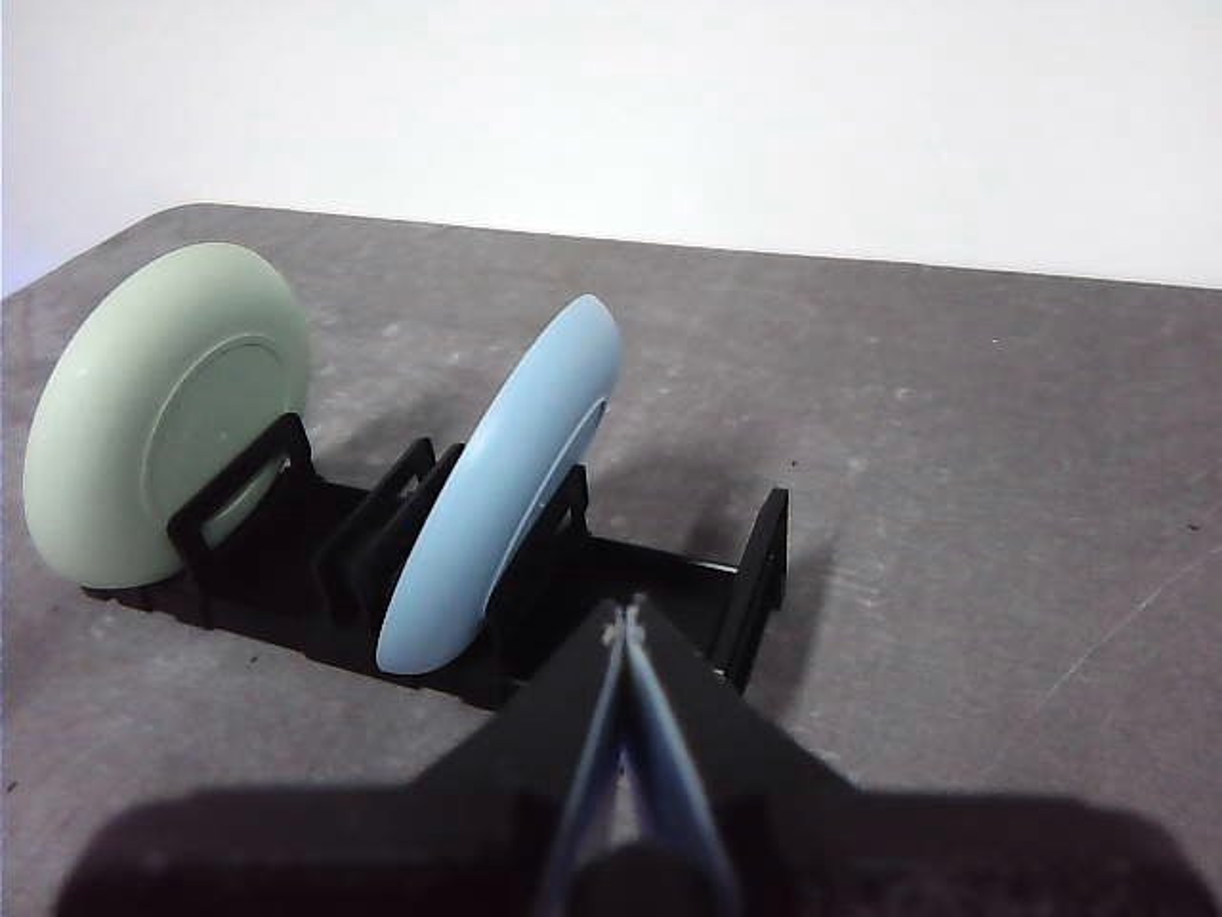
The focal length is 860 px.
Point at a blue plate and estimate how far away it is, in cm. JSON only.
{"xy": [541, 421], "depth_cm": 33.0}
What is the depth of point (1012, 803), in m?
0.057
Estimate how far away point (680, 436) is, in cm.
59.4
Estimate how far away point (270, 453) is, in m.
0.513
